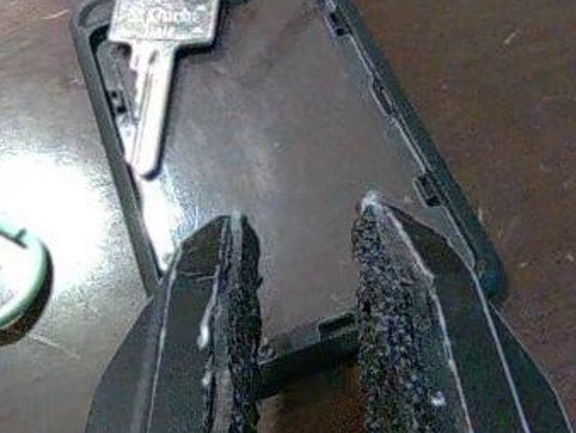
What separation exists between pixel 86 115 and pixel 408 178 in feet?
0.241

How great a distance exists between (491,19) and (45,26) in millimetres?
109

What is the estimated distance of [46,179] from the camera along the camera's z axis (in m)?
0.149

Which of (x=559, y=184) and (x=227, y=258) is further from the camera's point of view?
(x=559, y=184)

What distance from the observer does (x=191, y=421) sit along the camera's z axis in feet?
0.228

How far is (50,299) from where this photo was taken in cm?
13.8

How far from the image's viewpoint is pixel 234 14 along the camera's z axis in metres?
0.164

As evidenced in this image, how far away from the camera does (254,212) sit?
14.0 cm

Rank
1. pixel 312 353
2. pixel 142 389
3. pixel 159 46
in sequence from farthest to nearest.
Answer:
pixel 159 46
pixel 312 353
pixel 142 389

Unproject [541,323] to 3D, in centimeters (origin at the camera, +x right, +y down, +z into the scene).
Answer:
(4.5, 1.9, 13.0)

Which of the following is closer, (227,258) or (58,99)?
(227,258)

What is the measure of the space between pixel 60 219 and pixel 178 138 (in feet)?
0.100

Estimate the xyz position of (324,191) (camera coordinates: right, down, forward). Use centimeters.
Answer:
(0.7, -0.5, 14.1)

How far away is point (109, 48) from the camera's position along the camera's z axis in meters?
0.162

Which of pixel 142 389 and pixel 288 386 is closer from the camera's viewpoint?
pixel 142 389

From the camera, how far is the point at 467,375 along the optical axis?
2.88 inches

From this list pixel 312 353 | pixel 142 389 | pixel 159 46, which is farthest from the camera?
pixel 159 46

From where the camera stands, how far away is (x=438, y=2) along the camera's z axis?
0.161m

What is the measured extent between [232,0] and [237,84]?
26 millimetres

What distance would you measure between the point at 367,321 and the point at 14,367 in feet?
0.233

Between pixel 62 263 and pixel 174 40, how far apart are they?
5.9cm

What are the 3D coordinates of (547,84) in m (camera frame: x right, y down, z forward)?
(0.055, -0.028, 0.150)

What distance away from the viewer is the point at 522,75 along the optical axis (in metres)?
0.151
